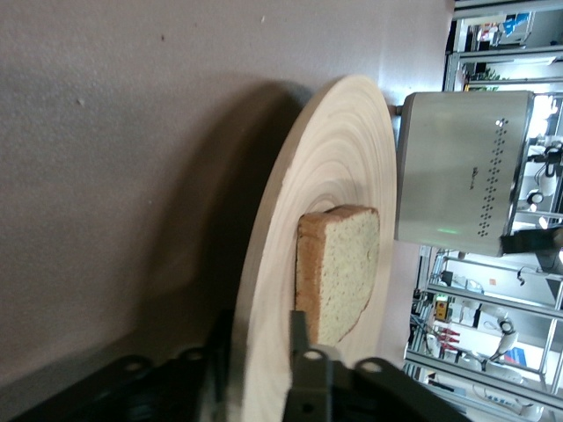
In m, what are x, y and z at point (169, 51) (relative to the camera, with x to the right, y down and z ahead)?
(-0.045, -0.064, 0.133)

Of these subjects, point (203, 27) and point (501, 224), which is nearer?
point (203, 27)

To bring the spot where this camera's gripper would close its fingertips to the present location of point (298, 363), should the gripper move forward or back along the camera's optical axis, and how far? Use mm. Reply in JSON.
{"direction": "back", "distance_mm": 51}

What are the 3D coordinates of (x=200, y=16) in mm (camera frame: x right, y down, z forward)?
(-36, -85, 145)

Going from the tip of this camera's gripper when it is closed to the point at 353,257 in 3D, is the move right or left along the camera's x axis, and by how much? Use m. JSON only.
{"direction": "right", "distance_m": 0.063}

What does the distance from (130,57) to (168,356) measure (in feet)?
0.412

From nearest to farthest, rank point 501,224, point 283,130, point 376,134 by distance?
point 283,130 → point 376,134 → point 501,224

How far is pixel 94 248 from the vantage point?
116mm

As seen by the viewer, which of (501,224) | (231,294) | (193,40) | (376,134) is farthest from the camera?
(501,224)

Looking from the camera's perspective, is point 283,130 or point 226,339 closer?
point 226,339

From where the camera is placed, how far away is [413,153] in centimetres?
53.9

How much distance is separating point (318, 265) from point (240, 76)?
11.5 centimetres

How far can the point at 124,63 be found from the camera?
117 mm

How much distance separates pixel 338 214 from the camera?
0.233 metres

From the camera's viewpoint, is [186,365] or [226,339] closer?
[186,365]

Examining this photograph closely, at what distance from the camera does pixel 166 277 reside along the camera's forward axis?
0.484ft

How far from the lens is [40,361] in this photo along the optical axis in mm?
105

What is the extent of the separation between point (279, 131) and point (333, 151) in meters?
0.039

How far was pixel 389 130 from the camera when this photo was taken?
308 millimetres

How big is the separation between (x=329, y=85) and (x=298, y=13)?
7.4 centimetres

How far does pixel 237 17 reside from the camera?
0.545 ft

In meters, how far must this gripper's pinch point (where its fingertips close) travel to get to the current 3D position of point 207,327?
0.033

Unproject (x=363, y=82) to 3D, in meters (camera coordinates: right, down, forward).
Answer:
(0.052, -0.086, 0.221)

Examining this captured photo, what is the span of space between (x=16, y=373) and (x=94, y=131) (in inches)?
3.01

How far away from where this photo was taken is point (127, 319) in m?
0.132

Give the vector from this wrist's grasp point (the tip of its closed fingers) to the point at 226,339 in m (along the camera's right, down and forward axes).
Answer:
(-0.013, -0.012, -0.028)

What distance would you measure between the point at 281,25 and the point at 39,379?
0.672 ft
